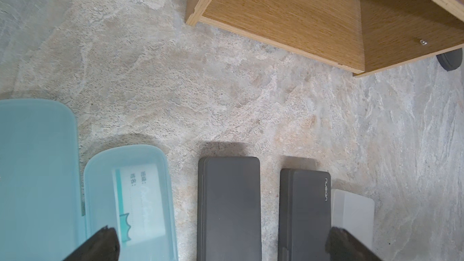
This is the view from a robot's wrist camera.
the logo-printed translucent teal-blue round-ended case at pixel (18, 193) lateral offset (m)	0.156 to the left
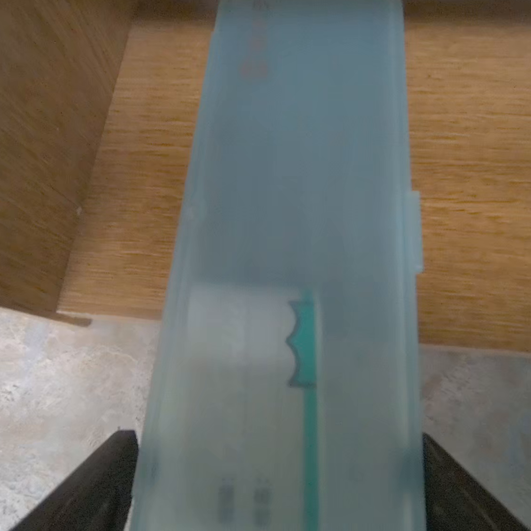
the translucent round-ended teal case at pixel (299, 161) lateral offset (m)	0.009 to the right
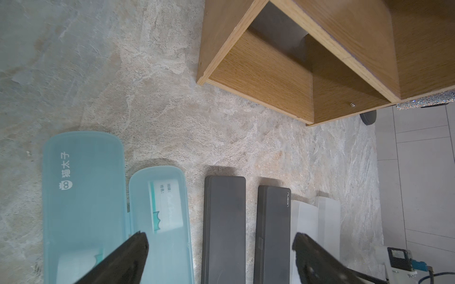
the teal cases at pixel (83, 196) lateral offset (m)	0.151 to the left
